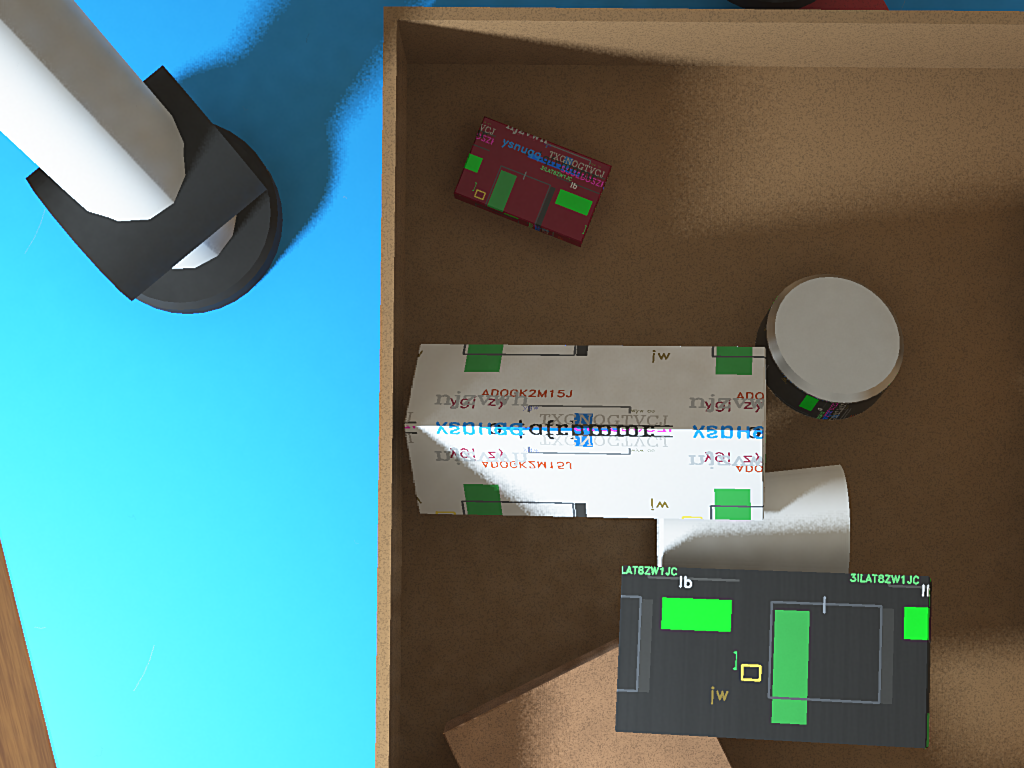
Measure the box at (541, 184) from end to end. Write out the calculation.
Real size ≈ 8.4 cm
Opposite edges: (468, 156), (596, 206)
Apparent size = √((596 - 468)² + (206 - 156)²) = 137 px
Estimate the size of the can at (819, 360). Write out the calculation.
Real size ≈ 8.8 cm
Opposite edges: (789, 407), (868, 288)
Apparent size = √((868 - 789)² + (407 - 288)²) = 143 px
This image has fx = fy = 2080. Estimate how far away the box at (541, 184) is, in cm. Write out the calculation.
Depth = focal length × real size / apparent size = 2080 × 8.4 / 137 = 127.5 cm
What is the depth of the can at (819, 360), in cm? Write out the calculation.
Depth = focal length × real size / apparent size = 2080 × 8.8 / 143 = 128.0 cm
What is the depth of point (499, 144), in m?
1.274
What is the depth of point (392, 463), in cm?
117.3
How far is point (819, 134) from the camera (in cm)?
129.7
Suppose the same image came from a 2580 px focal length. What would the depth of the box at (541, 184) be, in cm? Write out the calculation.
Depth = focal length × real size / apparent size = 2580 × 8.4 / 137 = 158.2 cm
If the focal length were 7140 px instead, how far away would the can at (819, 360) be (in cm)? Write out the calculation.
Depth = focal length × real size / apparent size = 7140 × 8.8 / 143 = 439.4 cm
